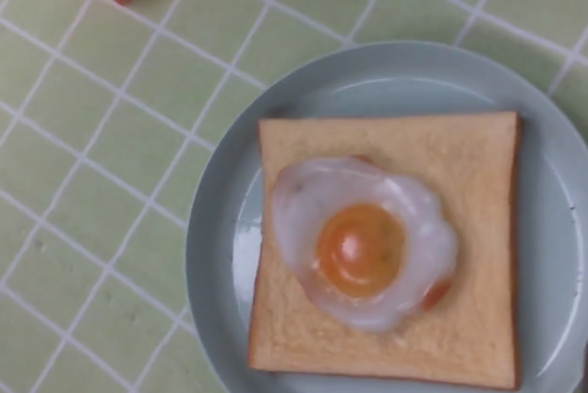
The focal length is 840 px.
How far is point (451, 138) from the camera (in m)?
0.35
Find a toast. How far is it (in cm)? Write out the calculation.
Location: (454, 345)
Edges: (384, 377), (385, 118)
Size in pixels = √((385 − 384)² + (377 − 118)²) = 259 px
Physical size ≈ 11.0 cm
Depth = focal length × physical size / size in pixels = 840 × 11.0 / 259 = 35.7 cm
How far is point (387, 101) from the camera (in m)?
0.38
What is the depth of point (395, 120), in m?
0.36
